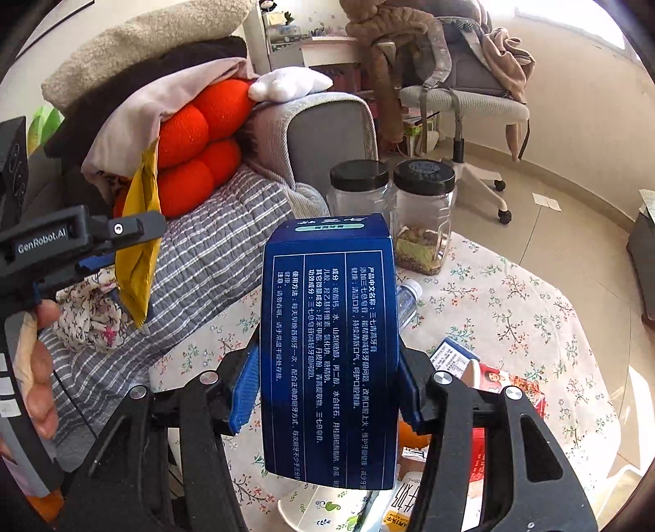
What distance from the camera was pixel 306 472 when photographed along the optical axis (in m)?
0.08

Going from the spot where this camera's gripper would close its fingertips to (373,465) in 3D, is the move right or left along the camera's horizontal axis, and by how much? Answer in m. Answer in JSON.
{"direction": "right", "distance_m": 0.017}

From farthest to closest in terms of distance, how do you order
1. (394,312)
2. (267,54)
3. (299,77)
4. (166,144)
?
(267,54), (299,77), (166,144), (394,312)

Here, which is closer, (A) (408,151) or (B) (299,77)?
(B) (299,77)

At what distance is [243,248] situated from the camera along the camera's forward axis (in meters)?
0.40

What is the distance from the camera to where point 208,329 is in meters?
0.38

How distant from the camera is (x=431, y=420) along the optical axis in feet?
0.20

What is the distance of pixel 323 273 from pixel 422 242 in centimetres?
31.6

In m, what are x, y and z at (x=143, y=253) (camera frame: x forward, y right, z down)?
(0.133, -0.120, -0.009)

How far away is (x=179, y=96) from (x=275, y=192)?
26.1cm

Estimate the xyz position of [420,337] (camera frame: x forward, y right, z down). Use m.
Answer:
(0.318, 0.125, 0.094)

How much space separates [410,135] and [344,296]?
1603 mm

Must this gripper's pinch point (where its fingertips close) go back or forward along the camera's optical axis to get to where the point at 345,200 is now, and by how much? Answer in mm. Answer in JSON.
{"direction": "forward", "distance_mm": 249}

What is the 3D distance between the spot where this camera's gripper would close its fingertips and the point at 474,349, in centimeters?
25.9

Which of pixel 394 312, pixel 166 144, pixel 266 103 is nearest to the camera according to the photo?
pixel 394 312

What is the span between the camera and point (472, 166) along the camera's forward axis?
95.6 centimetres

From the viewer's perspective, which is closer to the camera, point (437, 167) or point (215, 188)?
point (437, 167)

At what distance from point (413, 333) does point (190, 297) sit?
1.145ft

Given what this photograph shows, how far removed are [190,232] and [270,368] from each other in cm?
35.9

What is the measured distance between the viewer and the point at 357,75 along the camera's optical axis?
113.3cm

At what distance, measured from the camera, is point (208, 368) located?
1.078ft

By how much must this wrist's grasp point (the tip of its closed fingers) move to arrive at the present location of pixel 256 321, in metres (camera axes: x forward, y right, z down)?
(0.255, -0.113, 0.048)

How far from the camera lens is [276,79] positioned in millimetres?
368

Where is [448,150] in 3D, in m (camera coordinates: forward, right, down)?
(1.456, 0.826, -0.804)

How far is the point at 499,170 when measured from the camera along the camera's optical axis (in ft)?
3.93

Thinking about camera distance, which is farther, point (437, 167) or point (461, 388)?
point (437, 167)

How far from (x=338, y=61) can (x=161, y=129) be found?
0.84m
